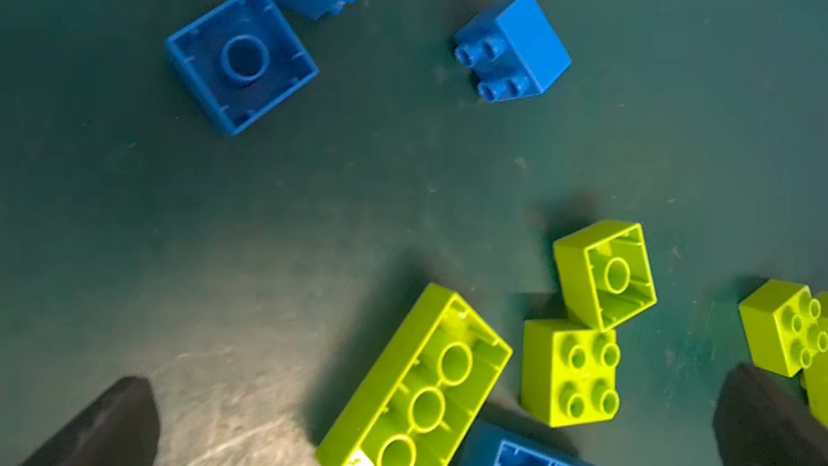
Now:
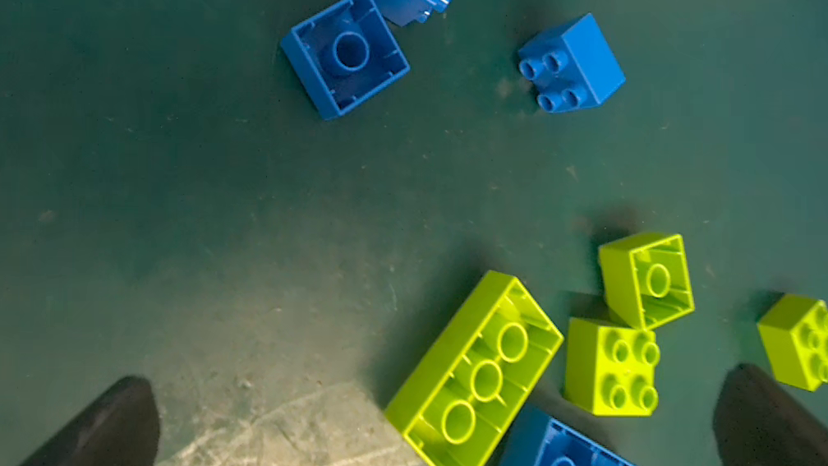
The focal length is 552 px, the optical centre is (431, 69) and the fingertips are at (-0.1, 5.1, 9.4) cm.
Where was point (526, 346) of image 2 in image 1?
[471, 365]
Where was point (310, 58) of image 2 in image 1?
[195, 71]
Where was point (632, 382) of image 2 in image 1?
[592, 387]
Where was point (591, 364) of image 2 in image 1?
[547, 372]
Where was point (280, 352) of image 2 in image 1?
[190, 401]
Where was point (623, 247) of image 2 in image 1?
[578, 243]
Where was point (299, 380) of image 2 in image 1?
[215, 429]
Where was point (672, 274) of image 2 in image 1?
[632, 266]
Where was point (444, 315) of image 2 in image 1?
[381, 337]
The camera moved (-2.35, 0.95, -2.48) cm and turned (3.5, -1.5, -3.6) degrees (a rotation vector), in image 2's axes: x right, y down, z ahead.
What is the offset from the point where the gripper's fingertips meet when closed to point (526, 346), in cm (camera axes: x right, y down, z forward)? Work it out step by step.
Match in image 1: (471, 365)
Lens distortion: small
Corrected for the turn = (471, 365) rotated by (-3.5, 1.5, 3.6) degrees = (467, 413)
Disparity in y = 413 - 346 = 67 px
Pixels from centre = 413 - 69 = 344 px
Depth = (focal length * move down - pixels from centre * move ahead) / disparity = (552 * 0.95 - 344 * (-2.48)) / 67 = (524.4 - (-853.12)) / 67 = 1377.52 / 67 = 20.6 cm
Right of the camera ~ 3.6 cm
Down from the camera ~ 9.6 cm
Offset = (right, down, depth) - fingertips = (3.6, 9.6, 20.6) - (-0.1, 5.1, 9.4) = (3.7, 4.5, 11.2) cm
Between the fingers? no
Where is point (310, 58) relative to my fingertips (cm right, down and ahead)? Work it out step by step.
Match in image 1: (195, 71)
Lens distortion: small
Corrected for the turn = (195, 71) rotated by (-3.5, 1.5, 3.6) degrees = (211, 90)
Disparity in x = 211 - 310 = -99 px
Pixels from centre = 211 - 431 = -220 px
Depth = (focal length * move right - pixels from centre * move ahead) / disparity = (552 * (-2.35) - (-220) * (-2.48)) / (-99) = (-1297.2 - 545.6) / (-99) = -1842.8 / (-99) = 18.6 cm
Right of the camera = (x - centre x) * depth / focal length = (310 - 431) * 18.6 / 552 = -4.1 cm
Down from the camera = (y - centre y) * depth / focal length = (58 - 69) * 18.6 / 552 = -0.4 cm
Offset = (right, down, depth) - fingertips = (-4.1, -0.4, 18.6) - (-0.1, 5.1, 9.4) = (-4.0, -5.5, 9.2) cm
Between the fingers? no
